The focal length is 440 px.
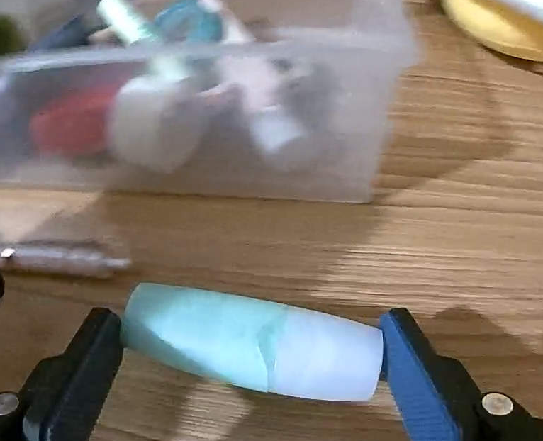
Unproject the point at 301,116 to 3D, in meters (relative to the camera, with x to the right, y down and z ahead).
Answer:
(0.010, -0.035, 0.144)

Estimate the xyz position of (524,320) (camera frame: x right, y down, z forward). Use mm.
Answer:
(96, 38, 143)

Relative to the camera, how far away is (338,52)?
0.396ft

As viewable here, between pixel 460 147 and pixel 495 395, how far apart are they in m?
0.149

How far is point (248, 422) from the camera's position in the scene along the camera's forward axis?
12.9 cm

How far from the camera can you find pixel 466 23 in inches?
9.17

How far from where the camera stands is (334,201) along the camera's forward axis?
18.1cm

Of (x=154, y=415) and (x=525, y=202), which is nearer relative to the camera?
(x=154, y=415)

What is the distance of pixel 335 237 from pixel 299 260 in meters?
0.018

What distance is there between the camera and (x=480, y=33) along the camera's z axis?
227 millimetres

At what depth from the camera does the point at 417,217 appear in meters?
0.175

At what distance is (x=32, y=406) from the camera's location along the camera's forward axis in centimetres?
7.1

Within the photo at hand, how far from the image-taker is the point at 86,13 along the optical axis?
0.885ft

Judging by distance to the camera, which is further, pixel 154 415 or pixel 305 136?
pixel 305 136

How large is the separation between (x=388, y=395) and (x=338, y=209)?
0.259 ft

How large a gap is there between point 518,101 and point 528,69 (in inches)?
1.76

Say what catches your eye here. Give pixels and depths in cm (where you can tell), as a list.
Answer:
- small mint-green bottle (250, 351): 10.8 cm
- clear bin (354, 132)

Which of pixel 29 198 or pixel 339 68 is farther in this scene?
pixel 29 198
